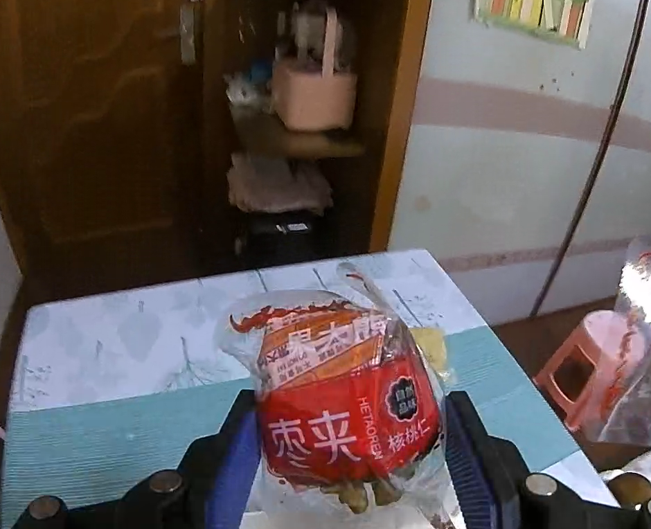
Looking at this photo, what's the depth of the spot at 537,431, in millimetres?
431

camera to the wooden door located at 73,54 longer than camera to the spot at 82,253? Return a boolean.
false

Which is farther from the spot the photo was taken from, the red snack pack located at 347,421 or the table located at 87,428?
table

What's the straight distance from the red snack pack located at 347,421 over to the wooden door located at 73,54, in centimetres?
146.2

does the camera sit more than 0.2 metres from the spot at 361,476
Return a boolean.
false

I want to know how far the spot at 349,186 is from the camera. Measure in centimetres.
112.6

